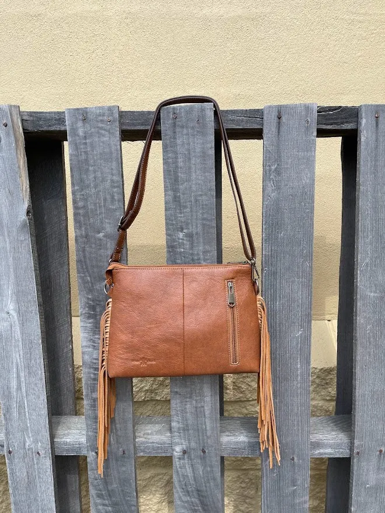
<question>Camera-to-brass zipper at 233,324 range? In inches, please.</question>
<answer>It's about 33.9 in away.</answer>
<question>If I'm looking through this camera, how far away is the tan fringe tassel at 104,392? In inches, please.</question>
<answer>It's 35.0 in away.</answer>
<question>For my depth test, please say which of the brown leather handbag and pixel 66,342 is the farther object.</question>
<answer>Pixel 66,342 sits farther back.</answer>
<question>More than 10 in between the camera and pixel 328,126?</question>
<answer>yes</answer>
<question>Please determine how far apart the tan fringe tassel at 104,392 and the leather shoulder strap at 143,173 are. In inches, please.</question>
<answer>They're about 15.0 in apart.</answer>
<question>is the stitched seam at 183,322 further away than 20 in from cam</question>
<answer>yes</answer>
